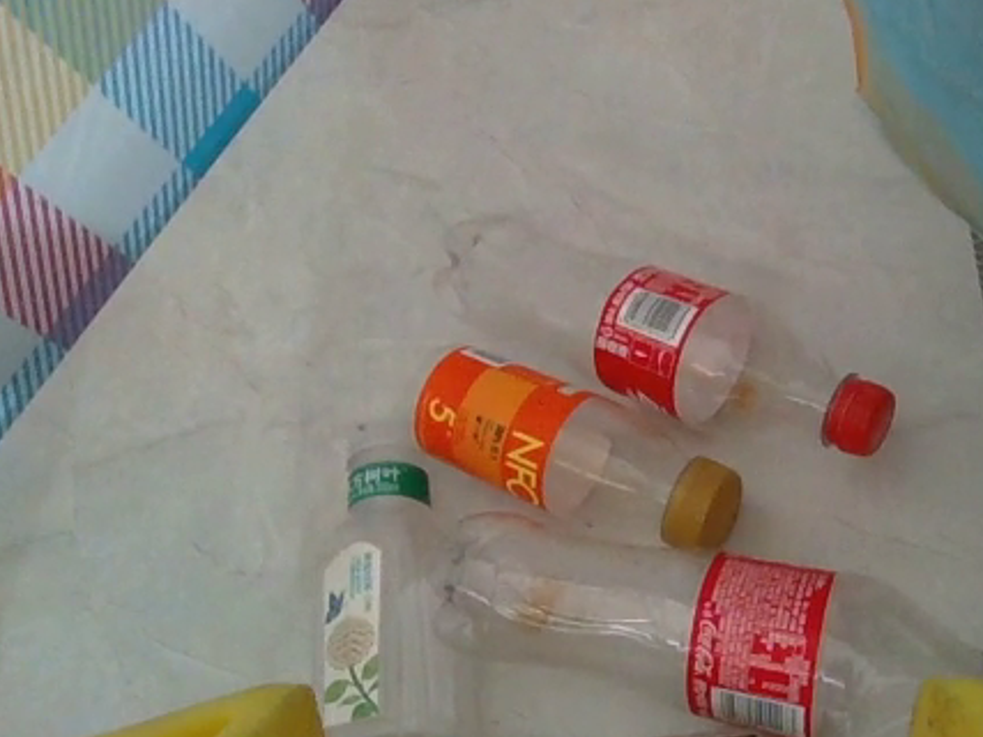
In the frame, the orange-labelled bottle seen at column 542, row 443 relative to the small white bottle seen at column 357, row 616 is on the right.
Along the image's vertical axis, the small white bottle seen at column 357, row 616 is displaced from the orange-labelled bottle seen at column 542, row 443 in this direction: down.
